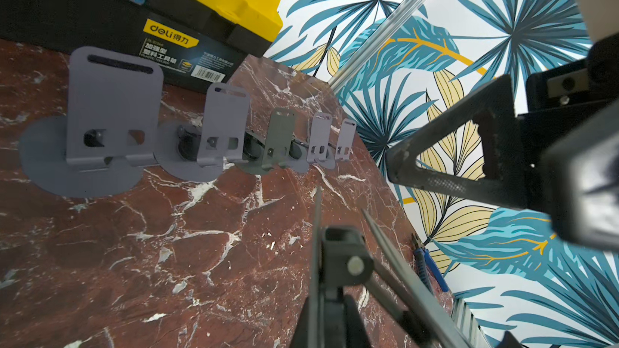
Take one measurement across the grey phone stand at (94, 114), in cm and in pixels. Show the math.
Physical size ≈ 12.2 cm
Endpoints: (77, 197), (109, 50)
Size in the image = sqrt((109 - 77)^2 + (197 - 50)^2) = 150 px
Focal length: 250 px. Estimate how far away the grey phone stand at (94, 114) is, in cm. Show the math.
Distance from the camera = focal length * physical size / size in the image = 250 * 12.2 / 150 = 20.3 cm
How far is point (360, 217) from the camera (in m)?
0.536
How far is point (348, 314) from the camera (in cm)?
8.0
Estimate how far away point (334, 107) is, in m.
0.775
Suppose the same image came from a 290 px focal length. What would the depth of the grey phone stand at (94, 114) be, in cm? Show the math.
Distance from the camera = focal length * physical size / size in the image = 290 * 12.2 / 150 = 23.6 cm
